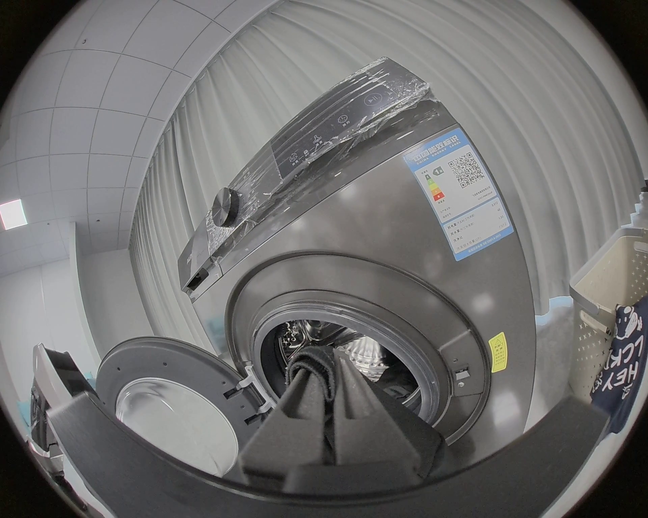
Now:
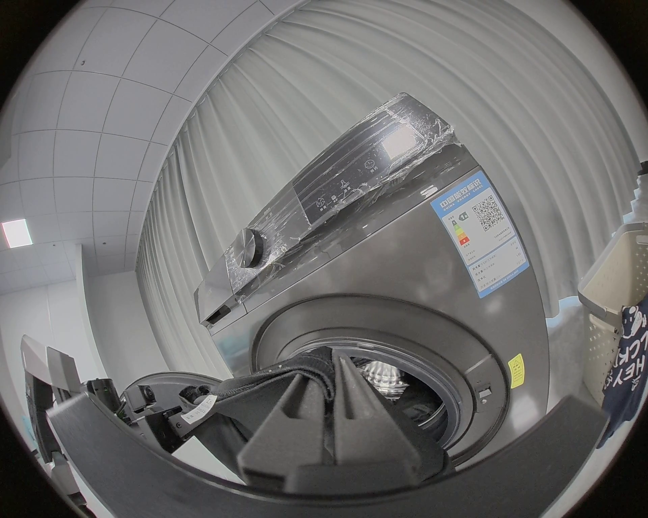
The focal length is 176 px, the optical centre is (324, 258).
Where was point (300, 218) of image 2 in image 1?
[273, 174]
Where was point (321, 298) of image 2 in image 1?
[291, 257]
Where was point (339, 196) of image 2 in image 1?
[310, 150]
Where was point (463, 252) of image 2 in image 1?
[437, 208]
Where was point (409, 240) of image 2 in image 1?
[379, 194]
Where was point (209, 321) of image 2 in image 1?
[189, 287]
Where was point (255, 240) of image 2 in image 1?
[231, 199]
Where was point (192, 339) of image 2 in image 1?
[183, 315]
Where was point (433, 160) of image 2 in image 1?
[407, 114]
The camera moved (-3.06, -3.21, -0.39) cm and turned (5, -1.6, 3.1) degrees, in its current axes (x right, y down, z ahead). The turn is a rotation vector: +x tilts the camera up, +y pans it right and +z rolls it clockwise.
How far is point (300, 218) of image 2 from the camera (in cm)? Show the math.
Match in image 1: (273, 174)
Lens distortion: too large to triangulate
Depth ≈ 20.8 cm
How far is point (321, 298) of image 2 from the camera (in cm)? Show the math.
Match in image 1: (291, 257)
Lens distortion: small
Corrected for the turn = (291, 257) rotated by (-5, 1.6, -3.1) degrees = (296, 274)
Shift in x = 296 − 321 = -25 px
Pixels from centre = 296 − 324 = -28 px
Depth = (focal length × move right − pixels from centre × move ahead) ÷ shift = (176 × (-3.06) − (-28) × (-0.39)) ÷ (-25) = (-538.56 − 10.92) ÷ (-25) = -549.48 ÷ (-25) = 22.0 cm
